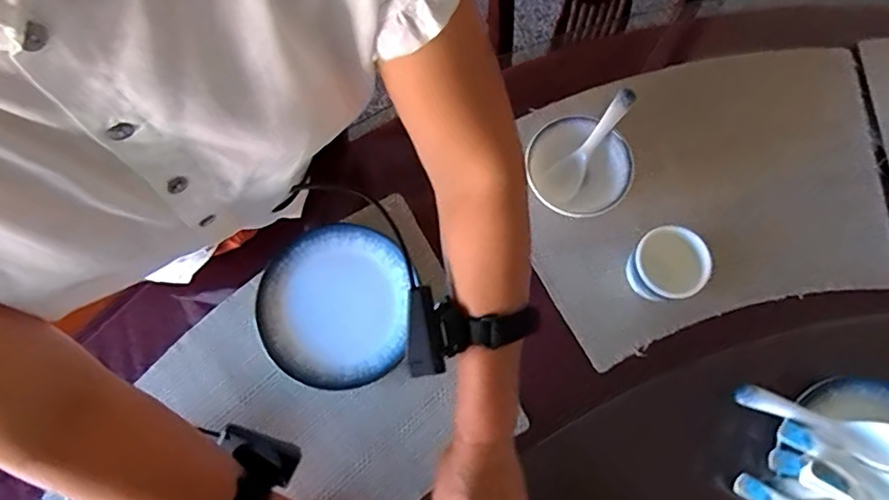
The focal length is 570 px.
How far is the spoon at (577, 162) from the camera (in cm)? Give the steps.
Edges: (635, 99), (545, 197)
True span parallel to the image plane ≈ 14.6 cm
Apparent span = sqrt((635 - 545)^2 + (197 - 99)^2) = 133 px
Depth = focal length * true span / apparent span = 570 * 14.6 / 133 = 62.6 cm
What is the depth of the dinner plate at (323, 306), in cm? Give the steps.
Edges: (332, 223), (331, 390)
True span parallel to the image plane ≈ 18.1 cm
Apparent span = sqrt((332 - 331)^2 + (390 - 223)^2) = 167 px
Depth = focal length * true span / apparent span = 570 * 18.1 / 167 = 61.8 cm
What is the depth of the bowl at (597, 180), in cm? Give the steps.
Edges: (525, 164), (634, 164)
True span parallel to the image plane ≈ 12.0 cm
Apparent span = 634 - 525 = 109 px
Depth = focal length * true span / apparent span = 570 * 12.0 / 109 = 62.8 cm
